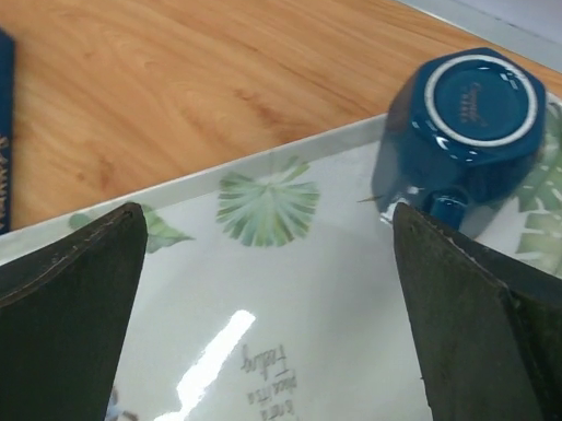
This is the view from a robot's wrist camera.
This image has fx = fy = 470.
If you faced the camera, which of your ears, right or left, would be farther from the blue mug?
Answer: right
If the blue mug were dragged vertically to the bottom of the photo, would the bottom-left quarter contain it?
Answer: no
